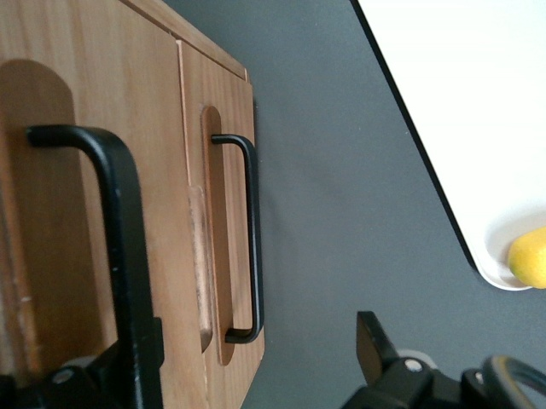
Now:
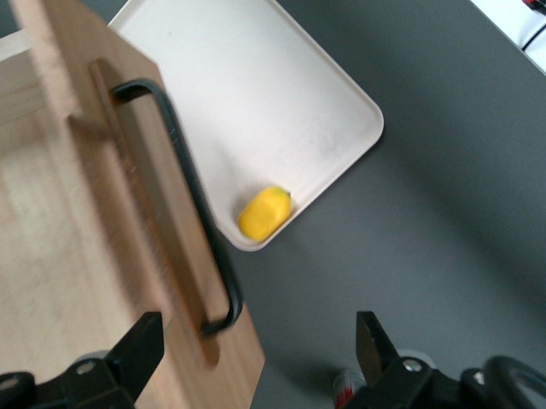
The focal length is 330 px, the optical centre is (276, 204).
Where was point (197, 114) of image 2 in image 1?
[499, 78]
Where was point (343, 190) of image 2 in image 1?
out of view
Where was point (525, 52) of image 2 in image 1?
out of view
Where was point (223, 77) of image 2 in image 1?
out of view
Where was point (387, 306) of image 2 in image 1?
out of view
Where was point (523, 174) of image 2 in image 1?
out of view
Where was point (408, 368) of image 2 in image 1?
on the gripper
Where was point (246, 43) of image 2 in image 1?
out of view
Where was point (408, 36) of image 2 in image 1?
out of view
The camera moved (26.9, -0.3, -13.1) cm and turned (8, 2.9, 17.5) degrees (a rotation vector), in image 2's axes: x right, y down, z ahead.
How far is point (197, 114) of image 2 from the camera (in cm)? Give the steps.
Same point in image 1: (499, 78)
Lens distortion: small
Without the rotation = (499, 78) rotated by (-8, -2.9, -17.5) degrees = (428, 78)
Disparity in x = 428 - 197 = 231 px
Pixels from centre = 428 - 276 = 152 px
Depth = (focal length × move right - pixels from centre × move ahead) / disparity = (330 × 26.9 - 152 × (-13.1)) / 231 = (8877 - (-1991.2)) / 231 = 10868.2 / 231 = 47.0 cm
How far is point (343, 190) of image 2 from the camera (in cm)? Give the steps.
Same point in image 1: out of view, so can't triangulate
Depth by eye ≈ 45.0 cm
